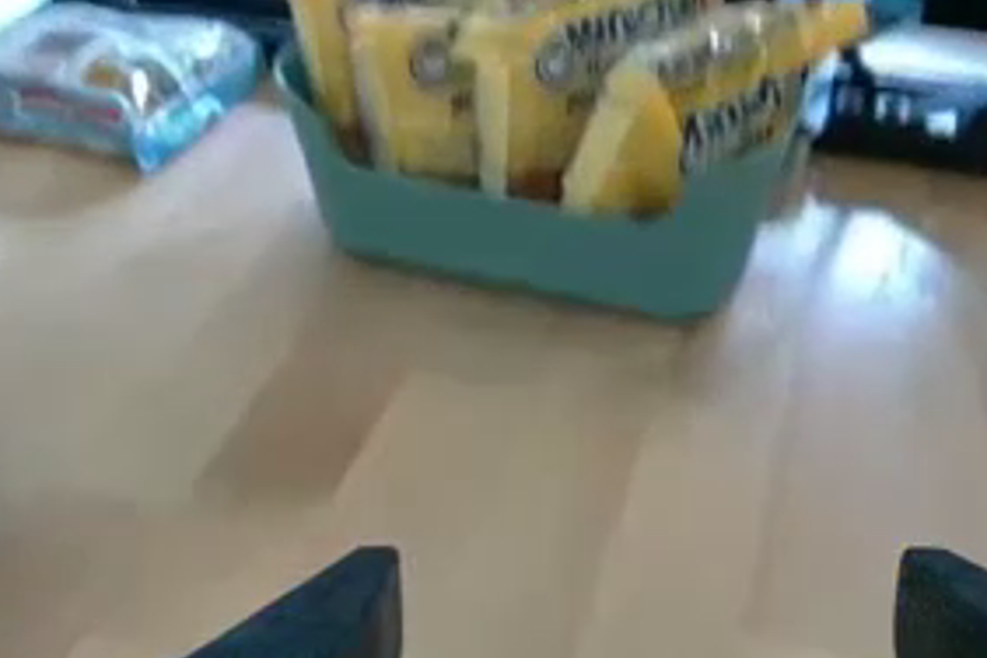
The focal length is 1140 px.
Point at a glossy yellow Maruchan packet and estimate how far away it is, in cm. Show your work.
Position in the image: (705, 89)
Edge pixels: (565, 186), (846, 1)
Size in pixels = √((846 − 565)² + (186 − 1)²) = 336 px
True size ≈ 12.9 cm
Depth = focal length × true size / size in pixels = 1140 × 12.9 / 336 = 43.8 cm
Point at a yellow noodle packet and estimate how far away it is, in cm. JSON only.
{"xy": [414, 82], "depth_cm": 42.9}
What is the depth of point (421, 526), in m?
0.37
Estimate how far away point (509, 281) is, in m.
0.47
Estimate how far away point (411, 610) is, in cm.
34.7
